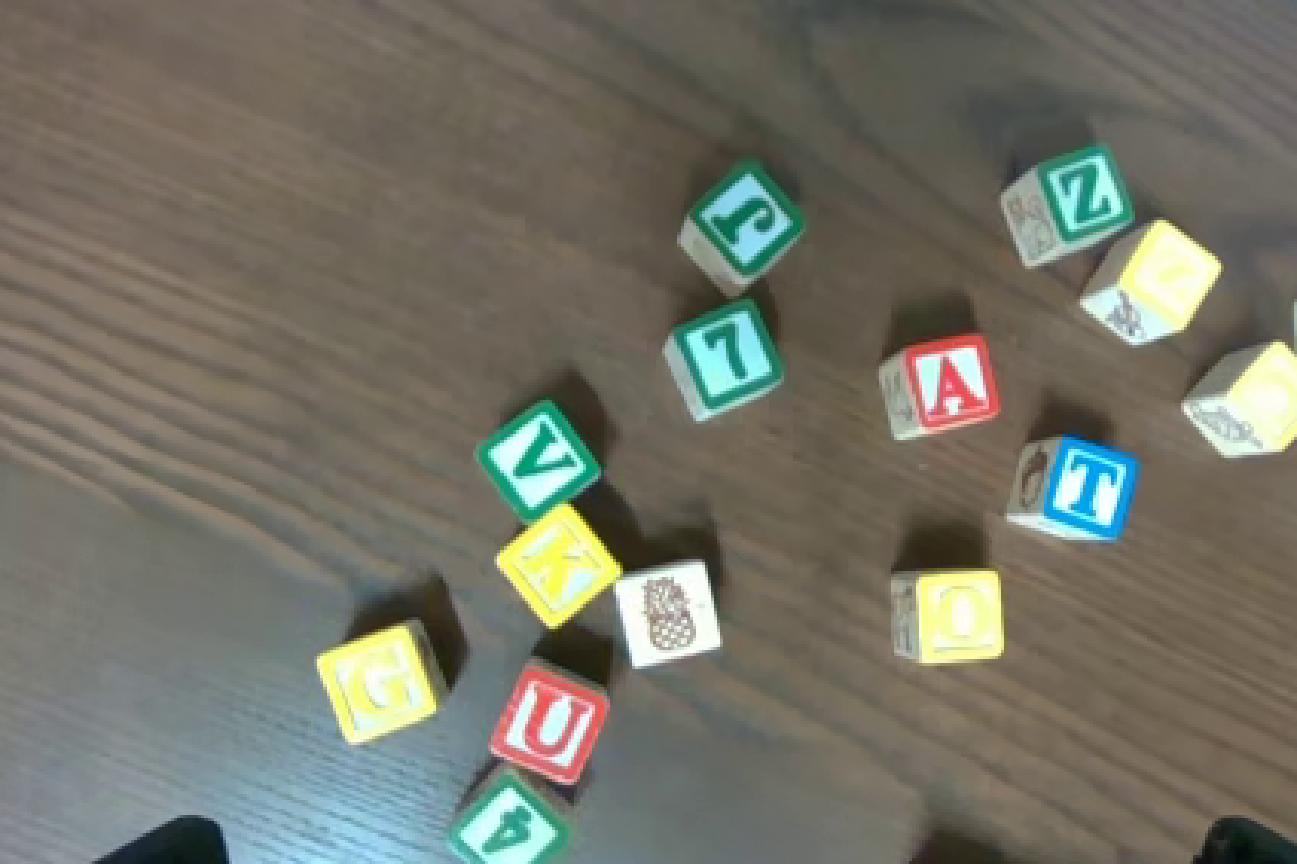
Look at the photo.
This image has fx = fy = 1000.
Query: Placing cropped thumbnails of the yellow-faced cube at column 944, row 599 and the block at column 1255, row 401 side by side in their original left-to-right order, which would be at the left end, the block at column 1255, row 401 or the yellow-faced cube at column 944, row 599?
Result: the yellow-faced cube
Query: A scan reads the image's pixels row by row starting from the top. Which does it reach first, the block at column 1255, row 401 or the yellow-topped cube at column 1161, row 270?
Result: the yellow-topped cube
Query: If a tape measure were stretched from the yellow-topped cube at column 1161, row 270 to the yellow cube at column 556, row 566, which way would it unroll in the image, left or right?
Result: left
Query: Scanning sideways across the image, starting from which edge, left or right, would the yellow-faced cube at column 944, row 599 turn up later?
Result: left
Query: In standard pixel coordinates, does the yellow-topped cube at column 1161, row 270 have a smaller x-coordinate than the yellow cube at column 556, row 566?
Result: no
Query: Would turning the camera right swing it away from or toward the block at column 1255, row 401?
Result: toward
